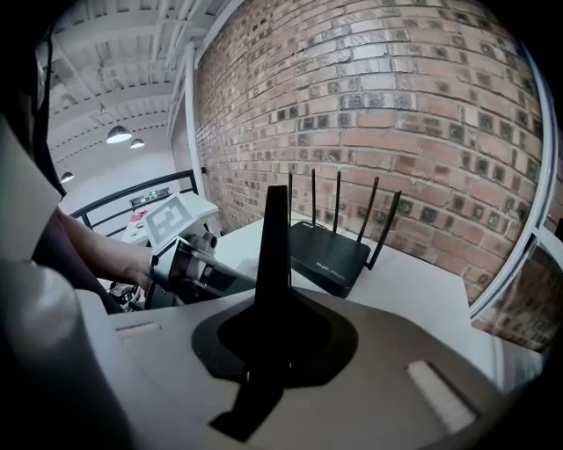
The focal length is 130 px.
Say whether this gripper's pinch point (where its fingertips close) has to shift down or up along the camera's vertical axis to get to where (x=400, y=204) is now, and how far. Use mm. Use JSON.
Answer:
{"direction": "up", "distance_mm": 107}

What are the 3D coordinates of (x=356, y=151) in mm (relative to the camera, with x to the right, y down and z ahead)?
(248, -228, 368)

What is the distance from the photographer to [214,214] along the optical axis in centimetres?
78.3

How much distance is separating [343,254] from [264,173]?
60.4 centimetres

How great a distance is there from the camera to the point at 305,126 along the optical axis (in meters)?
0.454

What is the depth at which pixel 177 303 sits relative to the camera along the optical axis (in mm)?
121

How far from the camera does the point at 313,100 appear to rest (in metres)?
0.386

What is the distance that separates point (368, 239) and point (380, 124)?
1.261 feet

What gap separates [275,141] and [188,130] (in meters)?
1.155

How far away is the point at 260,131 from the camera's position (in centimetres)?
63.1

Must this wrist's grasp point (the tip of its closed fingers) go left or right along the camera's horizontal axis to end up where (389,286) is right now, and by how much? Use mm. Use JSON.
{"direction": "right", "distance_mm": 278}

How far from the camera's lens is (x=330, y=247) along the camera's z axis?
342 millimetres

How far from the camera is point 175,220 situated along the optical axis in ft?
0.441

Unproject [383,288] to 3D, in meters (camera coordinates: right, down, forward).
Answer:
(0.249, 0.162, 0.255)

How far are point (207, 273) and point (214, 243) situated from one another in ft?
0.249

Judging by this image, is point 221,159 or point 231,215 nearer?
point 221,159

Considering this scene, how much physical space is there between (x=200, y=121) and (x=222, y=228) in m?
1.412

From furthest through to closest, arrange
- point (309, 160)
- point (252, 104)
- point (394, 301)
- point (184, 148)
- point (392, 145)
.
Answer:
point (184, 148), point (252, 104), point (309, 160), point (392, 145), point (394, 301)

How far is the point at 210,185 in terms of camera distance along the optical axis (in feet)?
5.005

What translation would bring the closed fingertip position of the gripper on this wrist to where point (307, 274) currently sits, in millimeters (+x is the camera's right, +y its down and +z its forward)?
(72, 73, 195)

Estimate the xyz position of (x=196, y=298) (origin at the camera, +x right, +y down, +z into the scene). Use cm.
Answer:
(-11.5, 10.6, 15.1)

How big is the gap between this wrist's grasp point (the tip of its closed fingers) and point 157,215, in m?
0.162

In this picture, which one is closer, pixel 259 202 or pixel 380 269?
pixel 380 269

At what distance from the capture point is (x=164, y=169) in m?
3.452

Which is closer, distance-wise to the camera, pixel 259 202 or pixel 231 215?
pixel 259 202

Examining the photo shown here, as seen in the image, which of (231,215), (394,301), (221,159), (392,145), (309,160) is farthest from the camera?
(231,215)

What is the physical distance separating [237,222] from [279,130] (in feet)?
3.120
